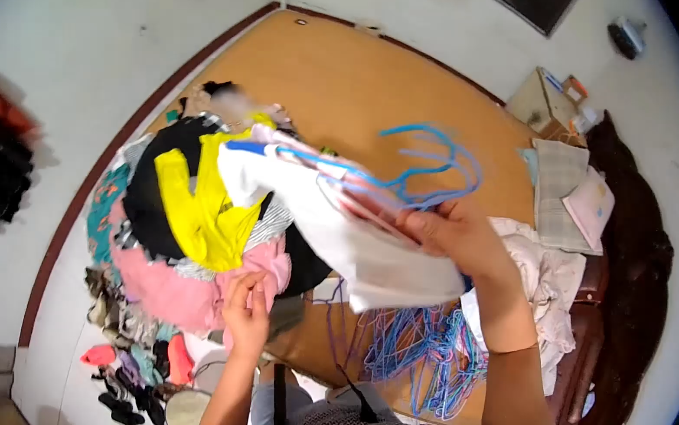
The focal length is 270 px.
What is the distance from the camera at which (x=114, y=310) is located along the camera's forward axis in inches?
37.92

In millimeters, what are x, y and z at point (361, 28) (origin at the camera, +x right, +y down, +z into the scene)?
(217, -1484, 1780)

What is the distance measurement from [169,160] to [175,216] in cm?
18.8

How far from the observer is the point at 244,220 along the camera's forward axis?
741mm

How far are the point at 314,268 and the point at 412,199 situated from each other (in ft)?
2.12

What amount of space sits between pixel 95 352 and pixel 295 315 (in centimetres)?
123.3

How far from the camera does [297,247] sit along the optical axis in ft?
2.74

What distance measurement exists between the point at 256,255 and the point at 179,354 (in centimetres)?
77.4

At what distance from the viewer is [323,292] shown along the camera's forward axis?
0.86m

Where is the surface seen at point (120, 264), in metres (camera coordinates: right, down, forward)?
(-0.711, 0.163, 0.645)

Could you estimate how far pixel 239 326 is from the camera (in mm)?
344

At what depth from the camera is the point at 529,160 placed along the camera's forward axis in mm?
1259

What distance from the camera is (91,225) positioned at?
2.280 ft

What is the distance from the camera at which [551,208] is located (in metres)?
1.16

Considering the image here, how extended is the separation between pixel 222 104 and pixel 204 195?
51.7 centimetres

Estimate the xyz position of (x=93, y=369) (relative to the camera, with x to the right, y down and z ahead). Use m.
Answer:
(-1.284, 0.827, 0.763)

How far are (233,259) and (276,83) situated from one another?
0.74 m

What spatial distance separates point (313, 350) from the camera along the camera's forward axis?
76.5 cm
